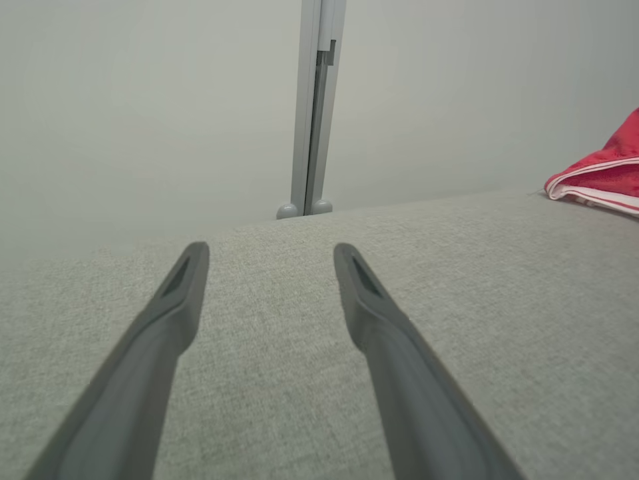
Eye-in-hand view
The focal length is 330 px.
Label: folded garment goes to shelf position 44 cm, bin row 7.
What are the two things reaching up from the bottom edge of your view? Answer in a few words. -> Your gripper's fingers
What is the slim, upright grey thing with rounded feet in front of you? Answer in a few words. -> A post between panels
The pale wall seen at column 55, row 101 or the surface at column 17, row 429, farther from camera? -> The pale wall seen at column 55, row 101 lies farther out.
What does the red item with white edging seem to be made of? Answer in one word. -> Fabric
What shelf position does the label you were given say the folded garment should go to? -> The label says the folded garment should go to shelf position 44 cm.
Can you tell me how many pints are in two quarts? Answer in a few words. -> Four pints
